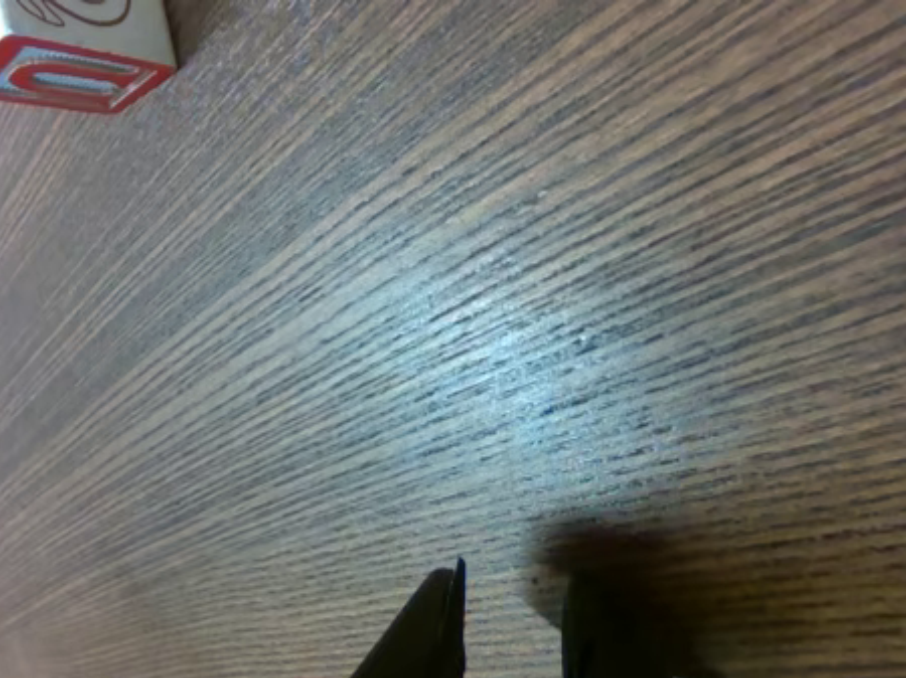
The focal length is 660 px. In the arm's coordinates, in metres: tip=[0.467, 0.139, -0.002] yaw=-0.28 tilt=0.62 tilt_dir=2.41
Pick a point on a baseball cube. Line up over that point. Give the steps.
Baseball cube: at (65, 53)
Spot straight below the gripper: (538, 578)
Gap right in the image ~ -0.086 m
Gap up in the image ~ 0.085 m
Image right, in the arm's axes = (cos(yaw), sin(yaw)) = (cos(-0.28), sin(-0.28)) = (0.961, -0.276)
Image up, in the arm's axes = (-sin(yaw), cos(yaw)) = (0.276, 0.961)
Move = gap right * image right + gap up * image up = -0.086 * (0.961, -0.276) + 0.085 * (0.276, 0.961) = (-0.059, 0.105) m
Goal = tip + move = (0.467, 0.139) + (-0.059, 0.105) = (0.408, 0.244) m
Length of the move = sqrt((-0.059)**2 + 0.105**2) = 0.120 m
Already lined up (within 0.02 m)? 0.120 >= 0.02, so no
